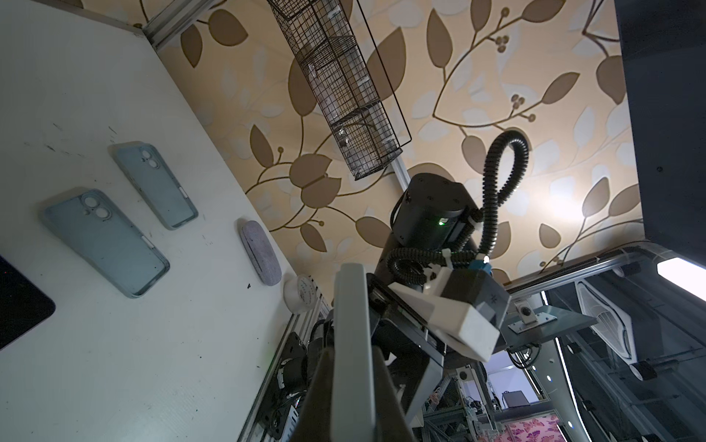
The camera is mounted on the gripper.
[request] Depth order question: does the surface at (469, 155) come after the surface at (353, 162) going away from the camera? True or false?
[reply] true
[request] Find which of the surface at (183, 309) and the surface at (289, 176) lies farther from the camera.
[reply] surface at (289, 176)
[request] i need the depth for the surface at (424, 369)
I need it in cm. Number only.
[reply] 20.5
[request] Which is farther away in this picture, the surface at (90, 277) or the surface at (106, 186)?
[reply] surface at (106, 186)
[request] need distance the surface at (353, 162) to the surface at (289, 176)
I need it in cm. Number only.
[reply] 26.3
